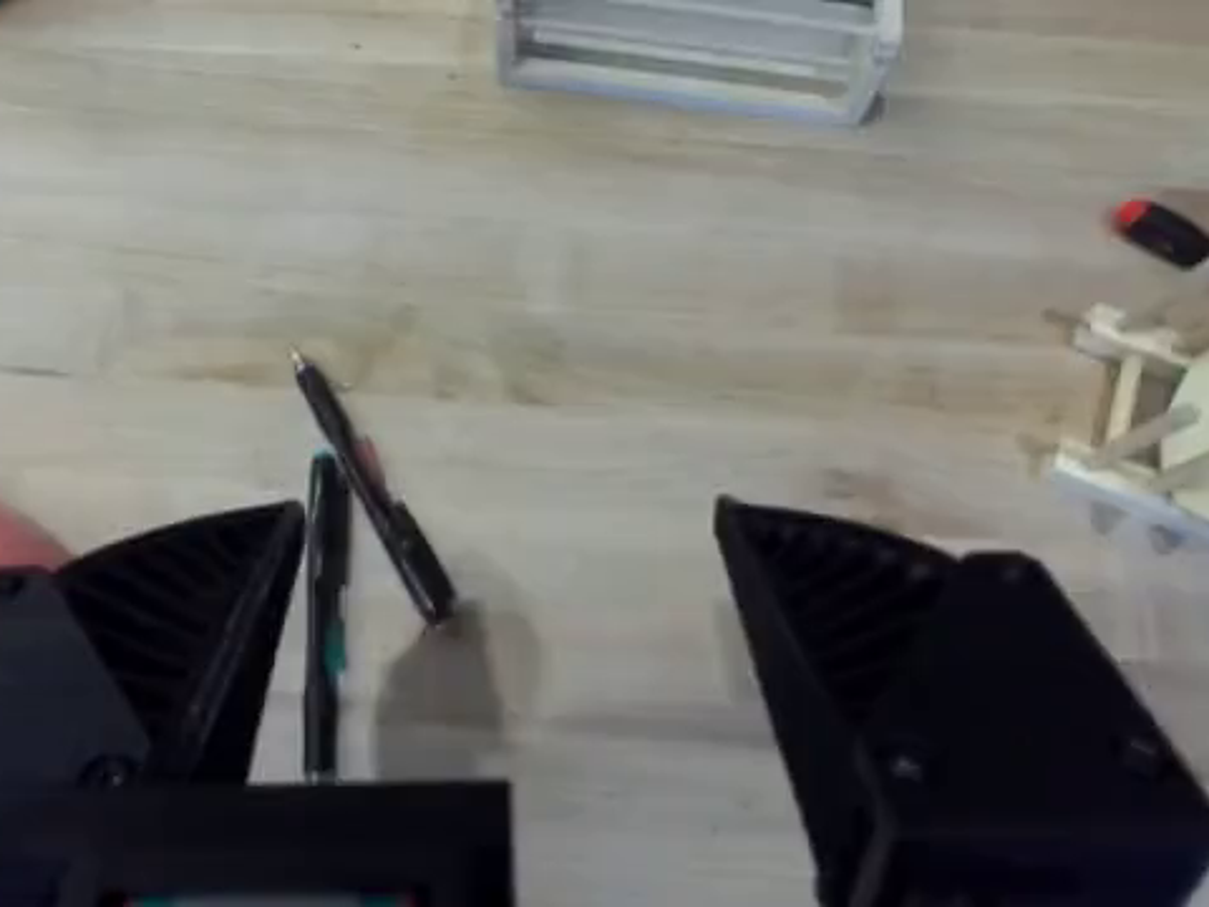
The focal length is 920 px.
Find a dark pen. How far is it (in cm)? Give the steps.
Location: (416, 563)
Opposite edges: (305, 359), (446, 618)
Apparent size = √((446 - 305)² + (618 - 359)²) = 295 px
Actual size ≈ 13.0 cm
Depth = focal length × actual size / apparent size = 920 × 13.0 / 295 = 40.5 cm
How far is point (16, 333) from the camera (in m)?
0.423
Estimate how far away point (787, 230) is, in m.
0.436
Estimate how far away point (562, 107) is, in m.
0.461
